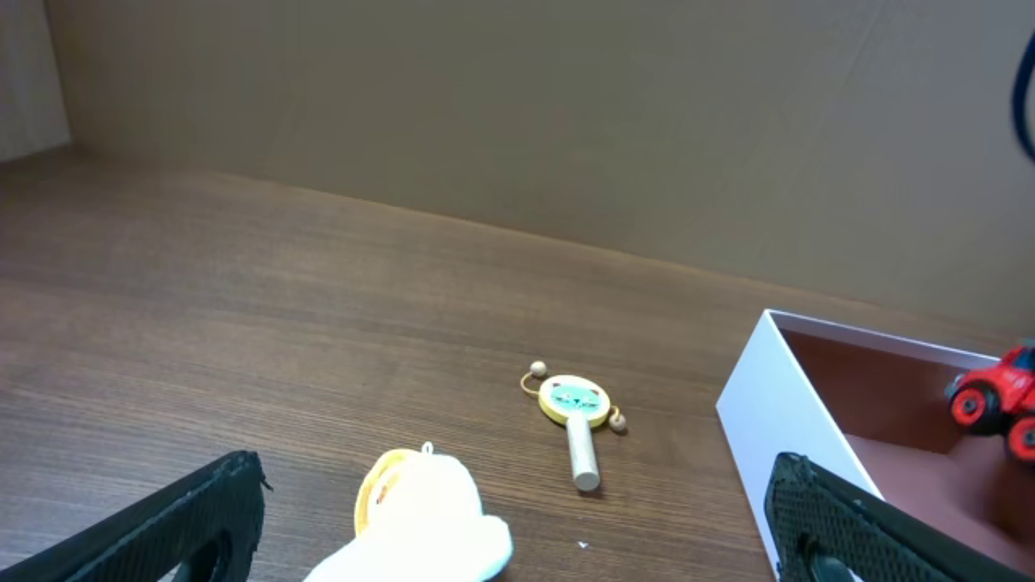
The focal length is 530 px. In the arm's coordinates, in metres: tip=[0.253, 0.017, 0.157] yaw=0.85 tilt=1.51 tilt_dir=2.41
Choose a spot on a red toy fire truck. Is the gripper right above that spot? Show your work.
Red toy fire truck: pixel (990, 393)
Where the gripper would land: below the image
Gap right in the image ≈ 0.301 m
Gap up in the image ≈ 0.175 m
Image right, in the arm's axes = (cos(yaw), sin(yaw)) = (cos(0.85), sin(0.85)) = (0.660, 0.751)
Image up, in the arm's axes = (-sin(yaw), cos(yaw)) = (-0.751, 0.660)
Move = gap right × image right + gap up × image up = 0.301 × (0.660, 0.751) + 0.175 × (-0.751, 0.660) = (0.067, 0.342) m
New position = tip + move = (0.253, 0.017) + (0.067, 0.342) = (0.320, 0.359) m
Length of the move = √(0.067² + 0.342²) = 0.349 m
Lined up (within 0.02 m)? 0.349 ≥ 0.02, so no
